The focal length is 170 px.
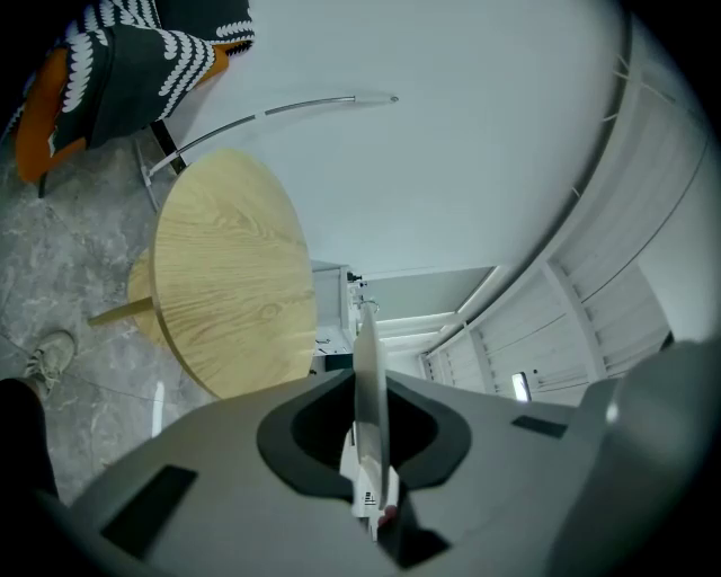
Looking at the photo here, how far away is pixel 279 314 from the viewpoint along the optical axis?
351 mm

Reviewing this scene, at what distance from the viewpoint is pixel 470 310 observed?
226.6cm

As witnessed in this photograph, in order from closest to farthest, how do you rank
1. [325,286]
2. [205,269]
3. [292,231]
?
[205,269], [292,231], [325,286]

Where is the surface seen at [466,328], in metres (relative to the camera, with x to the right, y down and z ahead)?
(1.781, 0.676, 2.535)

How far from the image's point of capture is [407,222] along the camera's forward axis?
0.956m

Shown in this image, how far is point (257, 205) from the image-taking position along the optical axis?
0.999 ft

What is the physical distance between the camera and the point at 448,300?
222.2cm

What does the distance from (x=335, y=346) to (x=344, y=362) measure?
3.415ft

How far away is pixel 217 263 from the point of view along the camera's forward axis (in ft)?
0.630

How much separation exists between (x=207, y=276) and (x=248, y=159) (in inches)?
10.55

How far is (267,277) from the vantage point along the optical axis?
324 millimetres

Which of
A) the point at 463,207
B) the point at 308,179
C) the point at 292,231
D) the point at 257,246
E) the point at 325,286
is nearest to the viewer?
the point at 257,246

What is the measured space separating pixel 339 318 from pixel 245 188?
2.819 feet

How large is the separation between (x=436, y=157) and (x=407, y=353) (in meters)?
4.501

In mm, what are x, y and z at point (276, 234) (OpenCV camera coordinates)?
(-207, -132, 386)

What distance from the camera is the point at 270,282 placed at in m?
0.335

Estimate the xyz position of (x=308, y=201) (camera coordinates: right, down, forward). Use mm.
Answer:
(-266, -445, 792)

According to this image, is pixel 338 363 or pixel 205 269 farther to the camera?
pixel 338 363

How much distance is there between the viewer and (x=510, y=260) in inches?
52.43

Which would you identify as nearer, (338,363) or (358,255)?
(358,255)

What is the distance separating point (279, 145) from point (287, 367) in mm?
825

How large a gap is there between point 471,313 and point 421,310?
824 mm

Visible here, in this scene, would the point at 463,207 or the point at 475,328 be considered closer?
the point at 463,207
